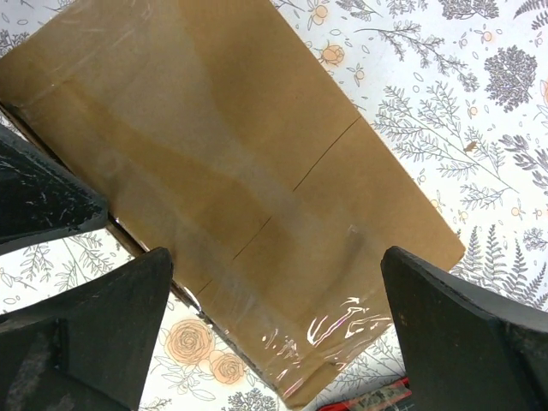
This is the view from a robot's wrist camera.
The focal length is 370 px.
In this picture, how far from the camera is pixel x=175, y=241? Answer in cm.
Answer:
15.4 centimetres.
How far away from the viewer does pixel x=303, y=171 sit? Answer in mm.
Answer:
160 millimetres.
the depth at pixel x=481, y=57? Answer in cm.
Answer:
34.9 centimetres.
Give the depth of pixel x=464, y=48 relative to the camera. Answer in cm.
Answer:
34.6 centimetres.
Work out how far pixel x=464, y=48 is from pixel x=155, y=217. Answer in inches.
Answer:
13.2 inches.
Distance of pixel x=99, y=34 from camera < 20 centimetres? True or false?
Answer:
True.
